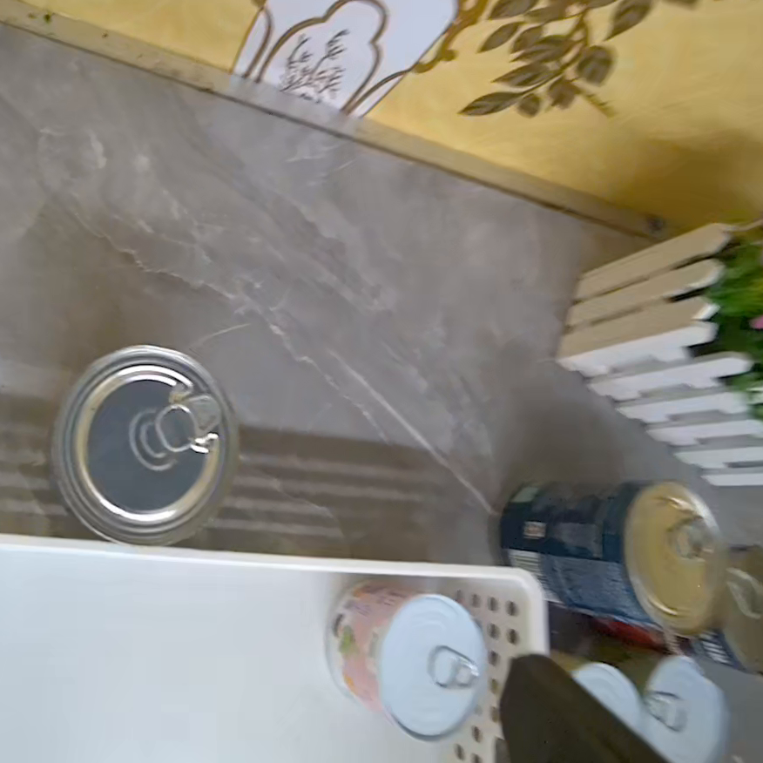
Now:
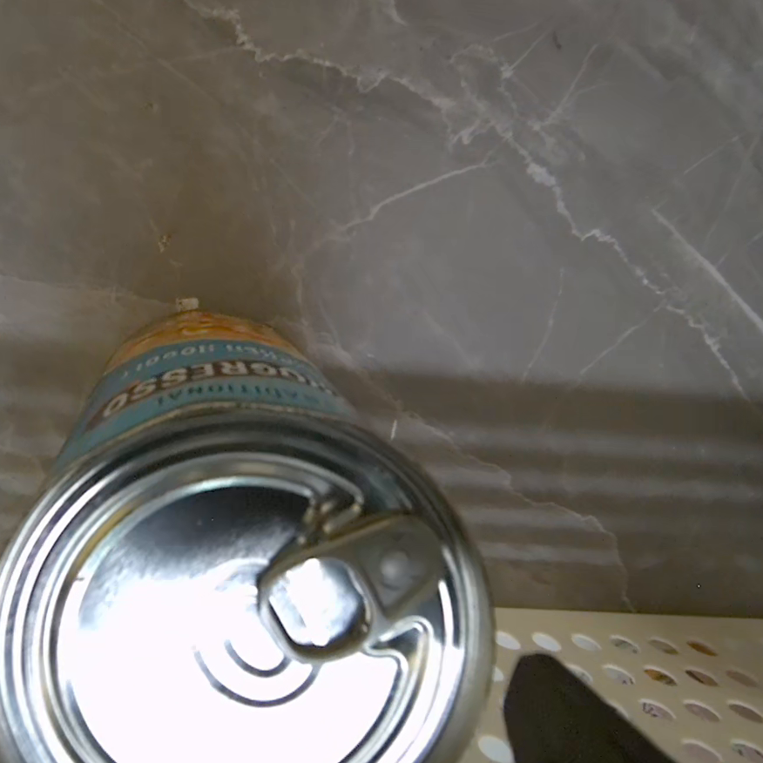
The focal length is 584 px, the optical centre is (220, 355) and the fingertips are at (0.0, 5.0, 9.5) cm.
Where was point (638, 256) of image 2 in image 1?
[326, 370]
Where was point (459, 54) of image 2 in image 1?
[235, 276]
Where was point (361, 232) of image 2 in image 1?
[194, 351]
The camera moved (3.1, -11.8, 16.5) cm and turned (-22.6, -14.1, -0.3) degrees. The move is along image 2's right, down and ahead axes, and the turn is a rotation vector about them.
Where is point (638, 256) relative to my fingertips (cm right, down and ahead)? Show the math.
Same point in image 1: (326, 370)
Lens distortion: small
Corrected for the turn = (326, 370) rotated by (22.6, 14.1, 0.3) degrees = (502, 120)
Shift in x = 502 - 638 = -136 px
Pixels from centre = 502 - 220 = 282 px
Depth = (focal length * move right - pixels from centre * move ahead) / shift = (584 * 3.1 - 282 * 16.5) / (-136) = (1810.4 - 4653) / (-136) = -2842.6 / (-136) = 20.9 cm
Right of the camera: about 15.0 cm
Down from the camera: about -3.3 cm
Offset = (right, down, depth) - fingertips = (15.0, -3.3, 20.9) - (0.0, 5.0, 9.5) = (15.0, -8.3, 11.4) cm
Between the fingers? no
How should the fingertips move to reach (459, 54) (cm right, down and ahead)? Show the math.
Same point in image 1: (235, 276)
Lens distortion: small
Corrected for the turn = (235, 276) rotated by (22.6, 14.1, 0.3) degrees = (400, 3)
Shift in x = 400 - 459 = -59 px
Pixels from centre = 400 - 220 = 180 px
Depth = (focal length * move right - pixels from centre * move ahead) / shift = (584 * 3.1 - 180 * 16.5) / (-59) = (1810.4 - 2970) / (-59) = -1159.6 / (-59) = 19.7 cm
Right of the camera: about 8.1 cm
Down from the camera: about -9.5 cm
Offset = (right, down, depth) - fingertips = (8.1, -9.5, 19.7) - (0.0, 5.0, 9.5) = (8.1, -14.5, 10.2) cm
Between the fingers? no
